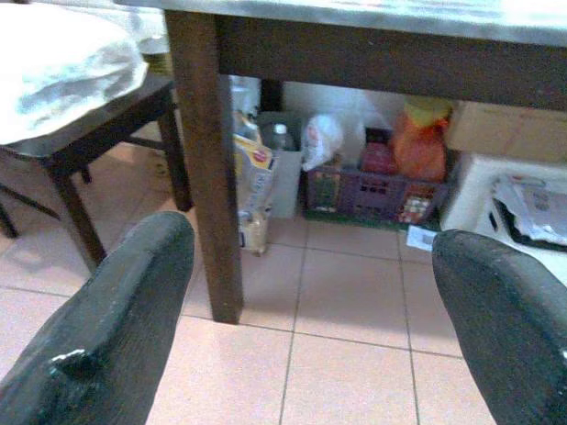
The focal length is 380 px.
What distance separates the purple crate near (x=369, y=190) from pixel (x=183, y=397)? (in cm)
73.7 centimetres
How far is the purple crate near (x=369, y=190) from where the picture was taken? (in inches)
44.4 inches
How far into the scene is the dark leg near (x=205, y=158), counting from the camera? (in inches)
22.7 inches
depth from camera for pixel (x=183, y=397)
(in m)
0.795 metres
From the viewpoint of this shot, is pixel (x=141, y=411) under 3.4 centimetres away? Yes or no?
No
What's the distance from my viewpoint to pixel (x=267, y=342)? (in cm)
89.2 centimetres
